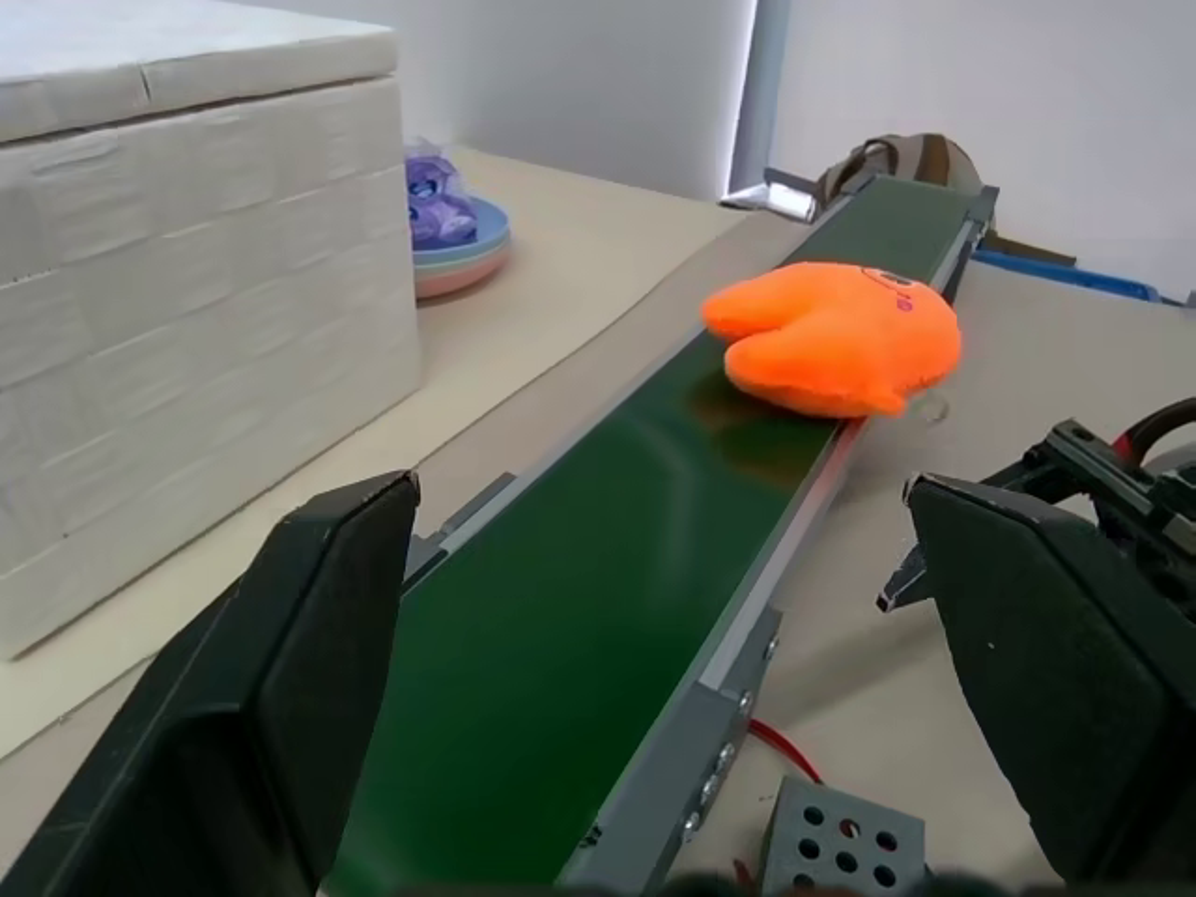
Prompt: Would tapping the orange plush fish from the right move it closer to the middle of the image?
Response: yes

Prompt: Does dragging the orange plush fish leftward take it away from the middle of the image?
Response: no

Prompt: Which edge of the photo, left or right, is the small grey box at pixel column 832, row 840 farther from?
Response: left

